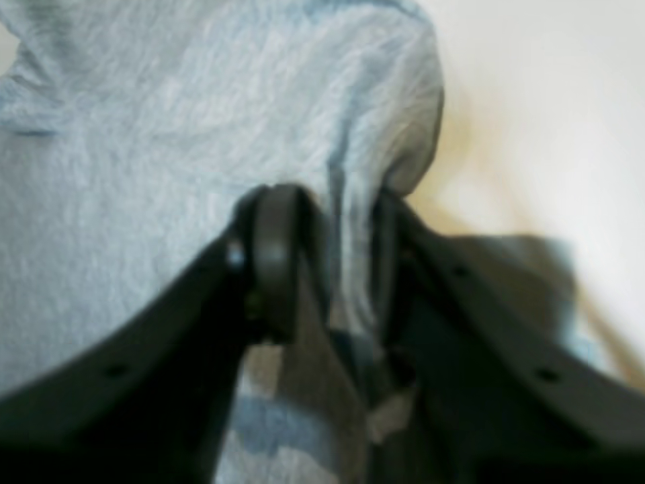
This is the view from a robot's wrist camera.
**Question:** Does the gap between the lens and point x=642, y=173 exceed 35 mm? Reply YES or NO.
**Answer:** YES.

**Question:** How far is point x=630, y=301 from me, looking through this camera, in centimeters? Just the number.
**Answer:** 8.5

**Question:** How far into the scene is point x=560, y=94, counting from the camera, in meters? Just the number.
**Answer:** 0.089

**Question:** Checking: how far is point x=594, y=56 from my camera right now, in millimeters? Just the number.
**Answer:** 86

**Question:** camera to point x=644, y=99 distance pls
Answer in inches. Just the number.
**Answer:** 3.2

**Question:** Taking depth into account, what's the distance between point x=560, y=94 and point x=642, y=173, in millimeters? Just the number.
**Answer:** 27

